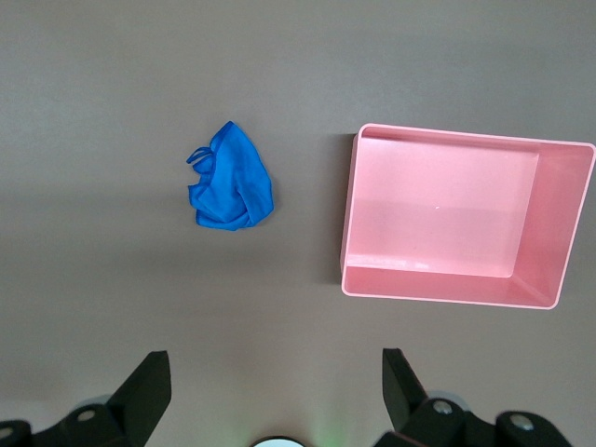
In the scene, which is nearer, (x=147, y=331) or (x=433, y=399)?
(x=433, y=399)

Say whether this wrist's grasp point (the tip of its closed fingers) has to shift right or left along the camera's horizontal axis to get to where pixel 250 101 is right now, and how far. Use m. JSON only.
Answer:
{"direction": "left", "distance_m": 0.066}

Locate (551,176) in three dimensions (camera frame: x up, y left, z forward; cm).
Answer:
(7.5, -38.7, 54.9)

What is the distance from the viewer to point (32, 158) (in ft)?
1.90

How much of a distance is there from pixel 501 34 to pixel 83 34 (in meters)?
0.63

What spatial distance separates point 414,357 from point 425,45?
530 mm

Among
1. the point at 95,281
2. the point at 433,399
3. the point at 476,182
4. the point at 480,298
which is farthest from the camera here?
the point at 95,281

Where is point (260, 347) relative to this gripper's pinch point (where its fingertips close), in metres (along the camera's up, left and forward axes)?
(-0.165, 0.062, 0.494)

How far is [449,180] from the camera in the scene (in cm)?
58.4

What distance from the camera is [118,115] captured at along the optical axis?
56.4 cm

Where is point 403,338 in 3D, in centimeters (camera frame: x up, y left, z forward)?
(-20.7, -18.8, 65.3)

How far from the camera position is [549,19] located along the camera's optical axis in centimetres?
53.3

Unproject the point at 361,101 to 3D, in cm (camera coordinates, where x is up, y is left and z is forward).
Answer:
(19.3, -9.6, 55.9)

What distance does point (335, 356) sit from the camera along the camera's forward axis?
662mm

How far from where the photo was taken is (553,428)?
3.71 inches

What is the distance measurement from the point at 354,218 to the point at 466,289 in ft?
0.69

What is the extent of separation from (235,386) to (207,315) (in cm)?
15.3

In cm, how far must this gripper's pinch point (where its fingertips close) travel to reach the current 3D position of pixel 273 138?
45.6

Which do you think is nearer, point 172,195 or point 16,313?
point 172,195

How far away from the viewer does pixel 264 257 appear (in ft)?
2.03

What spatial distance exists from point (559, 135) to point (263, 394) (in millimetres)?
681

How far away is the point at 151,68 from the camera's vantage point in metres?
0.55

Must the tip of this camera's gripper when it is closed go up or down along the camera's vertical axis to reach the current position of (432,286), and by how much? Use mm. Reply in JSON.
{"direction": "down", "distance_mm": 38}

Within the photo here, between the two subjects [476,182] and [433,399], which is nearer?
[433,399]

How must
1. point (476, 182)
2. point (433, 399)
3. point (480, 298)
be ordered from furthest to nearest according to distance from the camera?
point (476, 182) > point (480, 298) > point (433, 399)

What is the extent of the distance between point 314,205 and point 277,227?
0.07 meters

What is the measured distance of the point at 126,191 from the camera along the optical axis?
0.59 meters
